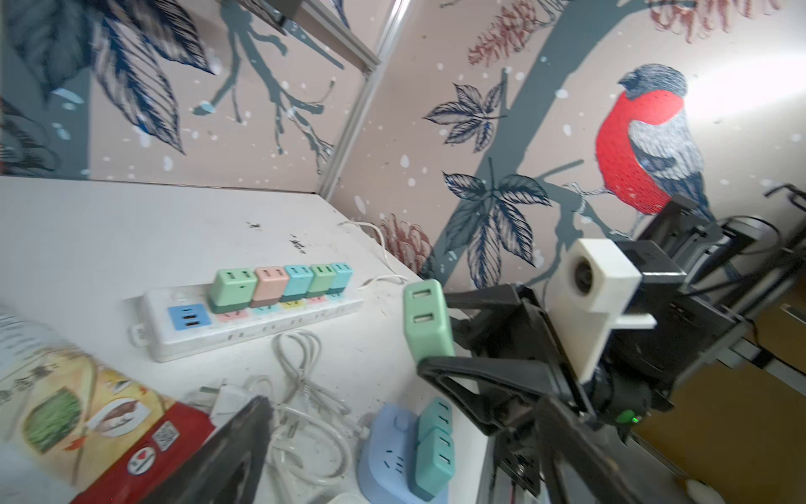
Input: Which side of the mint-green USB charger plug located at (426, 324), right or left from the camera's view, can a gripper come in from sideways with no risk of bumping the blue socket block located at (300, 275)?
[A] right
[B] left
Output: A
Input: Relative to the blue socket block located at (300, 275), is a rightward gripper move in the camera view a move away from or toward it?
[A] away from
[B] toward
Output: A
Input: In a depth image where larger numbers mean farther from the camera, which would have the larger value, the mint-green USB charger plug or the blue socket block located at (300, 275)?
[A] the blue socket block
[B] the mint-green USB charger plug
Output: A
